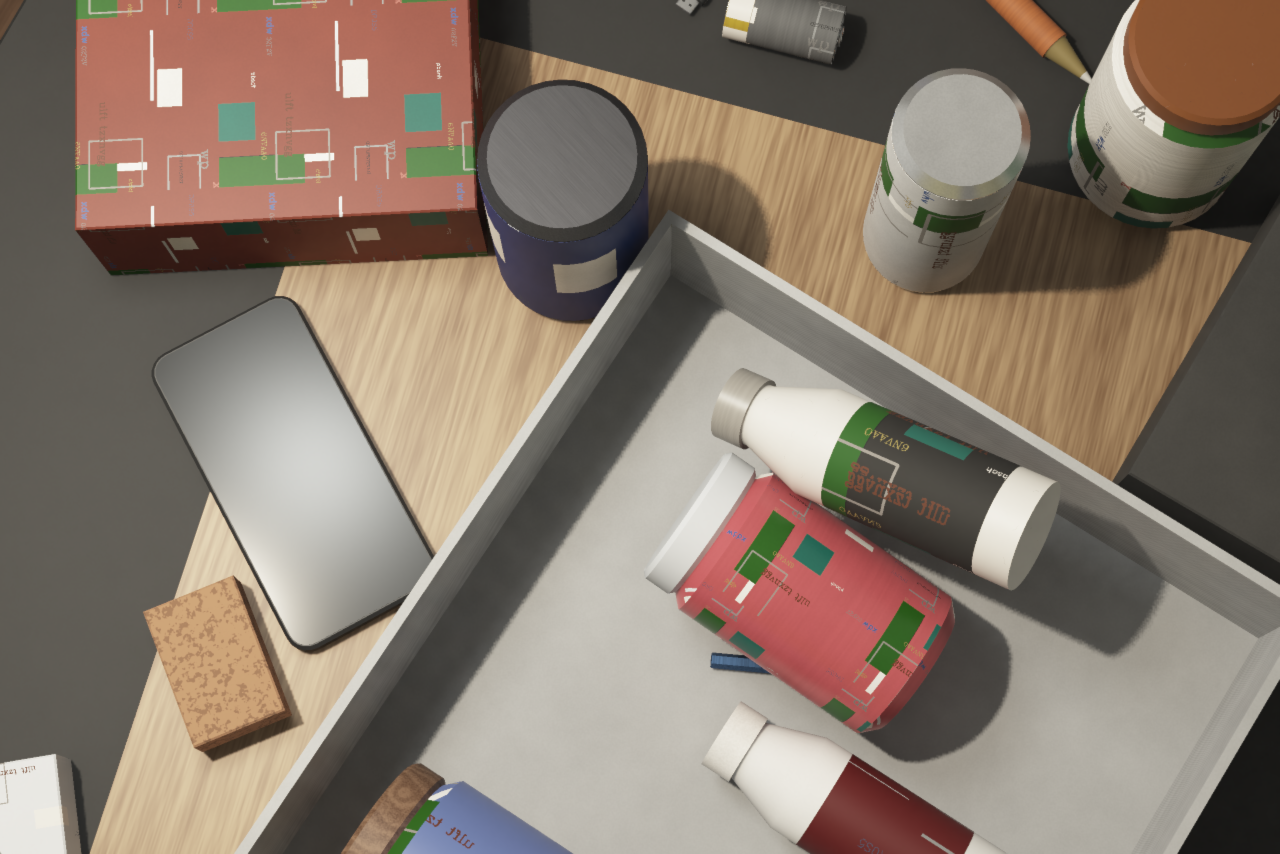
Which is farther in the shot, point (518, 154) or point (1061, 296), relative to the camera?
point (1061, 296)

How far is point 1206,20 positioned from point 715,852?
1.262 feet

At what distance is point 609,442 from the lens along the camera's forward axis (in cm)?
99.6

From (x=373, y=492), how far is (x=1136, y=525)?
31.5cm

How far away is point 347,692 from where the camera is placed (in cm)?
90.1

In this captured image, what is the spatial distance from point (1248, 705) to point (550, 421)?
0.30m

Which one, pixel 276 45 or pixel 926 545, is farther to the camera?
pixel 276 45

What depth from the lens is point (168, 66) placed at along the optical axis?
3.178 feet

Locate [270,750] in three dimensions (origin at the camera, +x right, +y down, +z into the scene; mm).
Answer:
(-153, 134, 971)

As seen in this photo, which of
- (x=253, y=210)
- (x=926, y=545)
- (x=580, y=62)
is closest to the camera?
(x=926, y=545)

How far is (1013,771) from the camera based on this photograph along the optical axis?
0.96m

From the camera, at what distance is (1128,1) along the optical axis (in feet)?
3.42

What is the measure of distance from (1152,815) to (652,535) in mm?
236

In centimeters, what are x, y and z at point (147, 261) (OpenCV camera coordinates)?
(-21.0, -7.1, 100.0)

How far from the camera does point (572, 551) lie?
38.80 inches

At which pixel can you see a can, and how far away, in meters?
(944, 178), 0.884 meters

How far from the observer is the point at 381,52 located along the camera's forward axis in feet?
3.18

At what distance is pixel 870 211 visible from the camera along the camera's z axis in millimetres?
980
